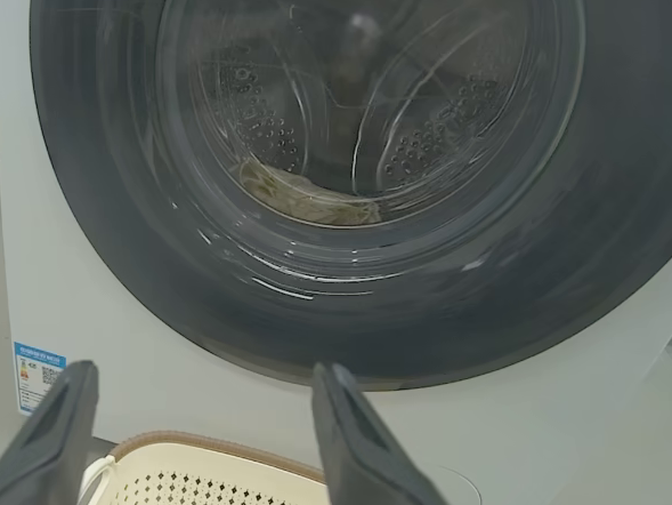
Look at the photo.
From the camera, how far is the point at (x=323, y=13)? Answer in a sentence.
The point at (x=323, y=13) has a depth from the camera of 445 millimeters.
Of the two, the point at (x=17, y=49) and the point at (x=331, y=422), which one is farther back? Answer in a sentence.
Out of the point at (x=17, y=49) and the point at (x=331, y=422), the one further from the camera is the point at (x=17, y=49).
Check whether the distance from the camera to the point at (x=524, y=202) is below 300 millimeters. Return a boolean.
false
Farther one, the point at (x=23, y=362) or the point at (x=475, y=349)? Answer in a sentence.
Given the point at (x=23, y=362) and the point at (x=475, y=349), the farther one from the lens is the point at (x=23, y=362).
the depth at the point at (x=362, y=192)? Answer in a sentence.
The estimated depth of the point at (x=362, y=192) from the camera is 507 millimeters.
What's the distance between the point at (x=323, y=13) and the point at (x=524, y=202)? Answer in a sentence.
Measured in 3D, the distance from the point at (x=323, y=13) to the point at (x=524, y=202) is 208 millimeters.
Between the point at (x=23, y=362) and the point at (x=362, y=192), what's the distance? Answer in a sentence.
The point at (x=23, y=362) and the point at (x=362, y=192) are 429 millimeters apart.
